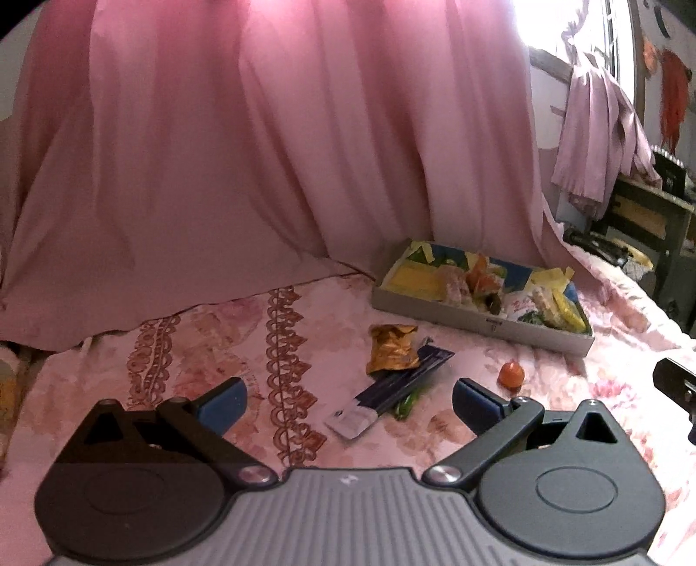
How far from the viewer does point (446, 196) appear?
581 millimetres

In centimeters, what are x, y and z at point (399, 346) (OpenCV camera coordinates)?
(5.9, 5.4, 38.9)

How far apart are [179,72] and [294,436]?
580mm

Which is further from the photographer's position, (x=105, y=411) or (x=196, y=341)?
(x=196, y=341)

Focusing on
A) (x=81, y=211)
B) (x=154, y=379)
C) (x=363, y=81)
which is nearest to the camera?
(x=154, y=379)

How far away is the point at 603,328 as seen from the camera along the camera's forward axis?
1.447ft

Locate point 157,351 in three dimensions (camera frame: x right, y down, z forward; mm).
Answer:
(-237, 60, 341)

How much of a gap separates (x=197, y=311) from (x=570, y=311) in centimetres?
54.9

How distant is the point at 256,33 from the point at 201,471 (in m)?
0.521

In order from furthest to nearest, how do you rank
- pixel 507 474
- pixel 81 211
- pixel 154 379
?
pixel 81 211
pixel 154 379
pixel 507 474

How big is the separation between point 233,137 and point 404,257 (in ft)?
1.312

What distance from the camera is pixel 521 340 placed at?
41.7 centimetres

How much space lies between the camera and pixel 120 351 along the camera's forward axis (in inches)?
12.89

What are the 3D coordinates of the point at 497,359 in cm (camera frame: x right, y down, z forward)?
(19.6, 7.7, 39.6)

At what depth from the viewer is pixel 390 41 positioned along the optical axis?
442 mm

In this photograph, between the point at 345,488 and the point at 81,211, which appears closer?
the point at 345,488

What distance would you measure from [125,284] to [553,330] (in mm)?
645

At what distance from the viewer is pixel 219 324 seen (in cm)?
39.6

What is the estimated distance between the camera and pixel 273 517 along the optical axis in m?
0.047

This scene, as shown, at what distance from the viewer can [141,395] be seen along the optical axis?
0.284 meters

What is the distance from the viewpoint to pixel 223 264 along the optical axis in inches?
19.74

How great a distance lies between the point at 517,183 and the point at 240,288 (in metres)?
0.554

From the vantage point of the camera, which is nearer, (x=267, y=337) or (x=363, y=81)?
(x=267, y=337)
